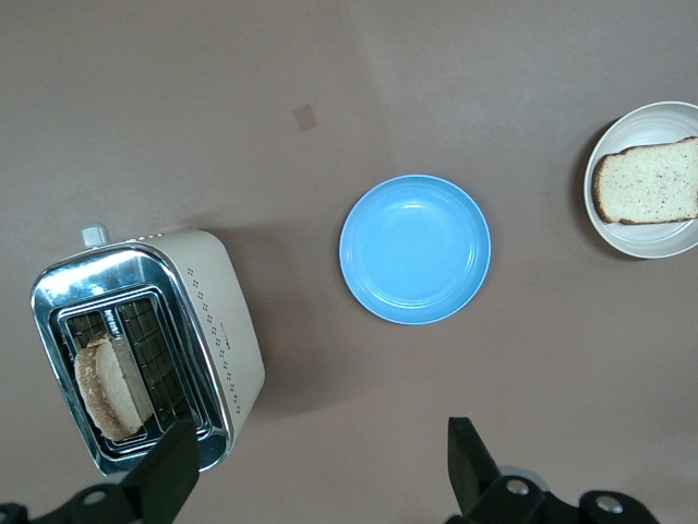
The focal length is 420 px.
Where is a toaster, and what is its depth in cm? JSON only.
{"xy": [164, 294], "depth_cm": 40.4}
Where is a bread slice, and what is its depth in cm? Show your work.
Position in the image: (644, 185)
Opposite edges: (645, 145), (645, 223)
Apparent size = 223 - 145 = 78 px
Physical size: about 10.0 cm
Depth = focal length * physical size / apparent size = 420 * 10.0 / 78 = 53.8 cm
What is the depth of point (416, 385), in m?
0.610
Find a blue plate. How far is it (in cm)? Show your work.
Position in the image: (416, 248)
Opposite edges: (339, 249), (490, 249)
Apparent size = 490 - 339 = 151 px
Physical size: about 19.8 cm
Depth = focal length * physical size / apparent size = 420 * 19.8 / 151 = 55.1 cm
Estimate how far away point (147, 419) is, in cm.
42.7
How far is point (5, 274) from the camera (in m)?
0.581
